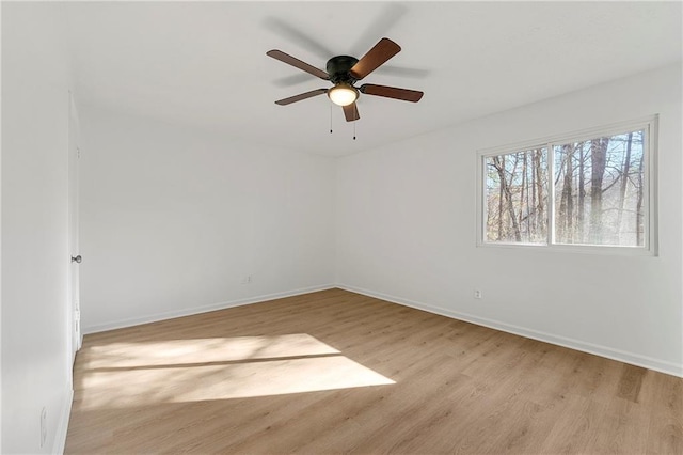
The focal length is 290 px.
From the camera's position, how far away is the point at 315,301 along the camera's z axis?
182 inches

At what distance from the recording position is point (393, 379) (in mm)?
2314

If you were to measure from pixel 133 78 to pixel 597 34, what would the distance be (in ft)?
12.1

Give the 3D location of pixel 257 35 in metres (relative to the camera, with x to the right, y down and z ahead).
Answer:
(-0.58, -1.33, 2.03)

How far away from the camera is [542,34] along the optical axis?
2.03m

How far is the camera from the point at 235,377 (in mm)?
2348

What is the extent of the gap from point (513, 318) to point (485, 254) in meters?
0.77

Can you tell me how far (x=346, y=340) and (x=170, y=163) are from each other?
10.3 ft

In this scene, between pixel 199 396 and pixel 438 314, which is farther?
pixel 438 314

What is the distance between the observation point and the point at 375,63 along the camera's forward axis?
1.97 metres

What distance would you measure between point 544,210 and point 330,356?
108 inches

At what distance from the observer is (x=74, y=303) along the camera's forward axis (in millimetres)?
2641

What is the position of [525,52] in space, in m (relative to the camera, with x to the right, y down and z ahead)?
(1.41, -1.34, 2.24)

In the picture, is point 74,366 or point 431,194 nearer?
point 74,366

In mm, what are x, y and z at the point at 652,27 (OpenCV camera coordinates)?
(2083, -1340, 1955)

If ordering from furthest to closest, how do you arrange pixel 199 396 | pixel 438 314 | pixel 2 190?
1. pixel 438 314
2. pixel 199 396
3. pixel 2 190

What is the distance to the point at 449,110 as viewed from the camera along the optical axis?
3348 millimetres

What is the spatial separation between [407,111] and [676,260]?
8.98 feet

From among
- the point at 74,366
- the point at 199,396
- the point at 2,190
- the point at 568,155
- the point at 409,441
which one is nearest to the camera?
the point at 2,190

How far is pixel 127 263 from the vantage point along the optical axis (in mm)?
3516

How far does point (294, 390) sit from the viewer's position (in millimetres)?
2164

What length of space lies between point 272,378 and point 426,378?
1227mm

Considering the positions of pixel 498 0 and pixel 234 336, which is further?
pixel 234 336
